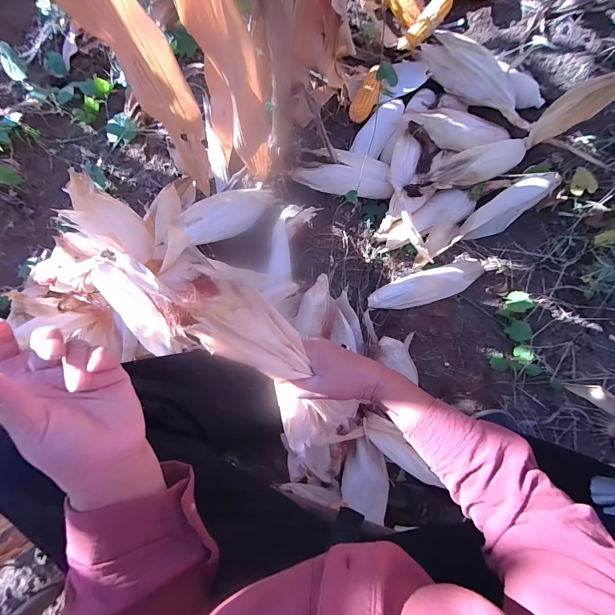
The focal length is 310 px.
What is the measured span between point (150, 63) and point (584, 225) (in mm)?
785

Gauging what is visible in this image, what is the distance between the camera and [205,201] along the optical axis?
0.605m

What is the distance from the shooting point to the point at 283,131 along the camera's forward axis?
567 mm

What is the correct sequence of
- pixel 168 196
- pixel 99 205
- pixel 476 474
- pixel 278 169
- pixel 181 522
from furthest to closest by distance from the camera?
1. pixel 278 169
2. pixel 168 196
3. pixel 99 205
4. pixel 476 474
5. pixel 181 522

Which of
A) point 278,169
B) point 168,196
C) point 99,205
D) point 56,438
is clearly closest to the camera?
point 56,438

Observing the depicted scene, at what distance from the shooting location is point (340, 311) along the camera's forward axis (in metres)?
0.659

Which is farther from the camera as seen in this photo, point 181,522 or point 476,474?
point 476,474

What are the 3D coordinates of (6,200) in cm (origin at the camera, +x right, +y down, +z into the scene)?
(-70.5, -25.2, 72.4)

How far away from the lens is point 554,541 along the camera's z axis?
265mm

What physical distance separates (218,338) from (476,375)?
0.583 meters

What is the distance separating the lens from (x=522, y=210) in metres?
0.658

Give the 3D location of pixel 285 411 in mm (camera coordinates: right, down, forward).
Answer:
(-25, 121, 363)

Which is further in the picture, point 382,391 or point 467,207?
point 467,207

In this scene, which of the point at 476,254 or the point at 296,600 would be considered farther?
the point at 476,254

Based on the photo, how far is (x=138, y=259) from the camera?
57.2 cm

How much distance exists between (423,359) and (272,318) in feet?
1.538

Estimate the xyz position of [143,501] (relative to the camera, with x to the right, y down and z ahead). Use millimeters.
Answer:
(-129, 152, 244)

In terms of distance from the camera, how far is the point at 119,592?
0.766ft

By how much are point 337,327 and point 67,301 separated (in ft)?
1.617

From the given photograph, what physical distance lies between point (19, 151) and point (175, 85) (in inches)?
24.21

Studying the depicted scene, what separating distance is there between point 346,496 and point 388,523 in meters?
0.160

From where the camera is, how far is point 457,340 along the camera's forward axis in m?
0.659

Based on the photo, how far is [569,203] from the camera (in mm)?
636
